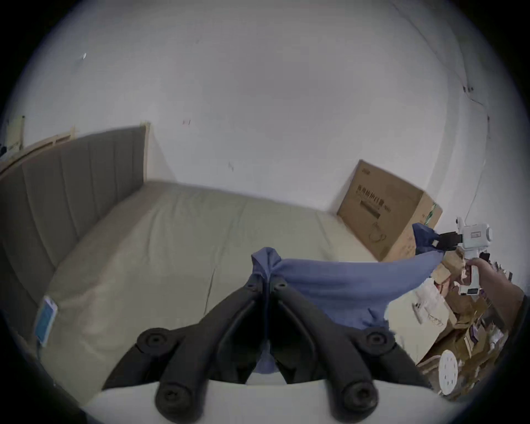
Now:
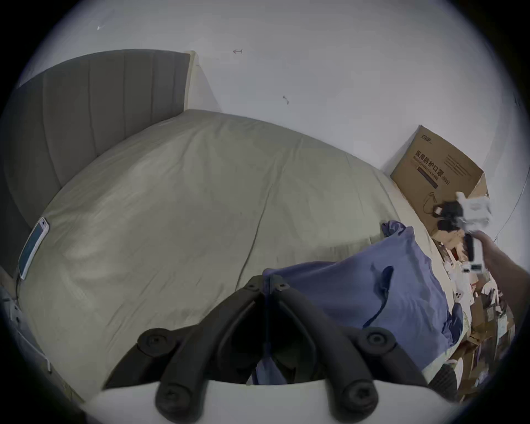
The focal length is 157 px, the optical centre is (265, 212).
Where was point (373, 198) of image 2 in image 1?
[308, 250]
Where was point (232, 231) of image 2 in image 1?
[189, 307]
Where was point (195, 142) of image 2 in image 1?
[155, 227]
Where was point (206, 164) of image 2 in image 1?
[166, 253]
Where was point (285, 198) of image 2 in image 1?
[224, 275]
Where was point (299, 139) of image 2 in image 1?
[243, 204]
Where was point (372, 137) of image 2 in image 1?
[313, 184]
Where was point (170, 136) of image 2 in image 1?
[135, 220]
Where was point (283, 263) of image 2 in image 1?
hidden
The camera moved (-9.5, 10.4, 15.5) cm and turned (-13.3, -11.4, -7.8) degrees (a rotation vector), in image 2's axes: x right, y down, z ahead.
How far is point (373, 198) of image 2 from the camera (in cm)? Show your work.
Match in image 1: (308, 250)
Lens distortion: too large to triangulate
Estimated depth ≈ 50.6 cm
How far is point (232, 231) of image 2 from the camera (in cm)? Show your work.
Match in image 1: (189, 307)
Lens distortion: too large to triangulate
Estimated depth ≈ 25.4 cm
